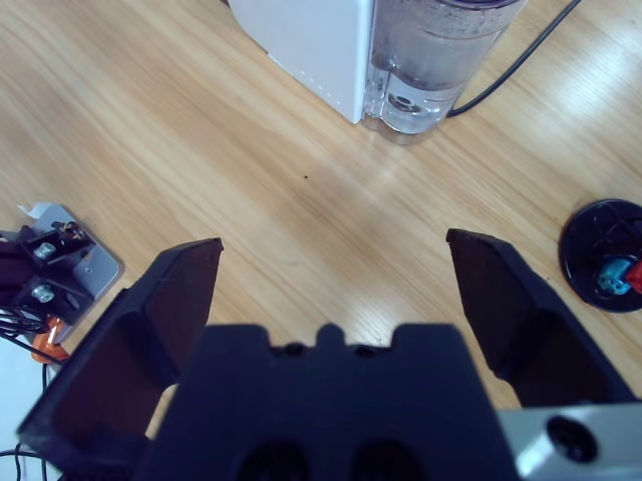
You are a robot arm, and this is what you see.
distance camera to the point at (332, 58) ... 23.9 cm
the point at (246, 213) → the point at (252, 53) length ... 17.9 cm
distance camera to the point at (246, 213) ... 31.1 cm
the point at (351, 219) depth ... 30.6 cm
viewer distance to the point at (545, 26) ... 31.2 cm
